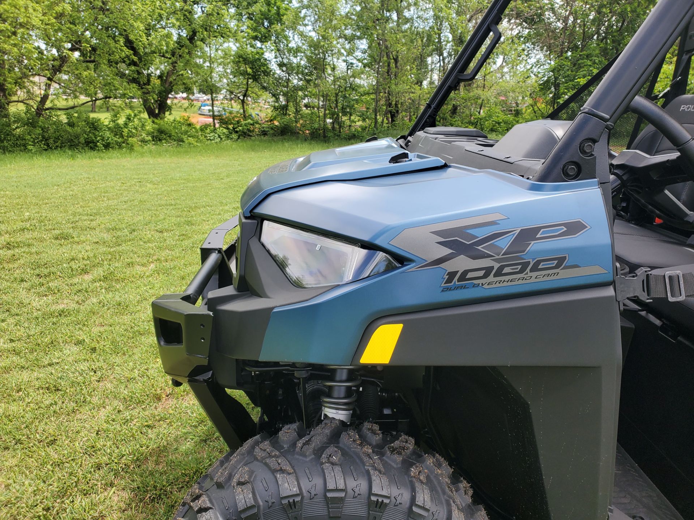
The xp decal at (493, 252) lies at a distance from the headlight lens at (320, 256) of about forty-one centimetres.
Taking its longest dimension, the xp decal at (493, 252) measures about forty-nine centimetres.
